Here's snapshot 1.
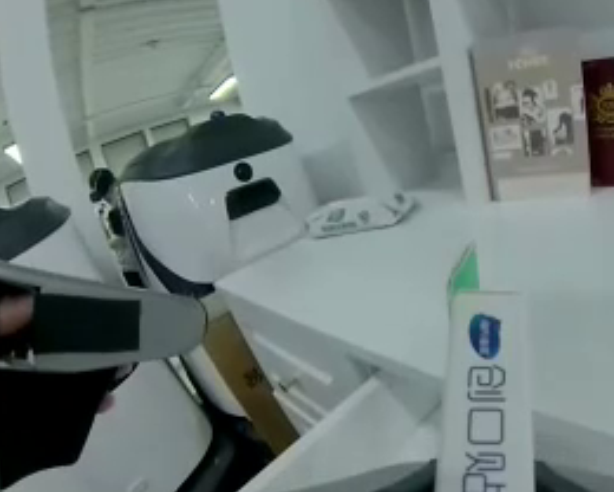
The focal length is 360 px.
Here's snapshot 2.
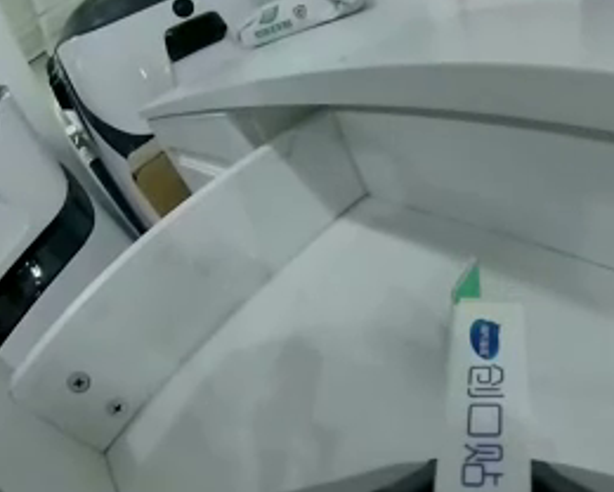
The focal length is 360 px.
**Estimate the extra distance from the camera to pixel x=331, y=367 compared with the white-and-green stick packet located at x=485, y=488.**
13 cm.

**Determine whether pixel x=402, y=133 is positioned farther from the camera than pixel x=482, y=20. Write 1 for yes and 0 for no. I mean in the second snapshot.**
1

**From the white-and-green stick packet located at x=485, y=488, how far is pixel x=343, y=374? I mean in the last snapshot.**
12 cm.

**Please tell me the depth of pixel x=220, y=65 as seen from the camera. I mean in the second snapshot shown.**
54 cm.

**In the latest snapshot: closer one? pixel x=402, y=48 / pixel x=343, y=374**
Pixel x=402, y=48.

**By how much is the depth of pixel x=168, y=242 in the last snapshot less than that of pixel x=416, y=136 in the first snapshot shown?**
58 cm.

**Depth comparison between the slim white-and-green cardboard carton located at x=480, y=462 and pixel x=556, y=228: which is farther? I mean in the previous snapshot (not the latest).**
Pixel x=556, y=228.

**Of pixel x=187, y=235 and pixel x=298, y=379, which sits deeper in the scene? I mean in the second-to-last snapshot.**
Pixel x=187, y=235.

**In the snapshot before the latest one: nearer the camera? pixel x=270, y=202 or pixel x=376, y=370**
Pixel x=376, y=370.

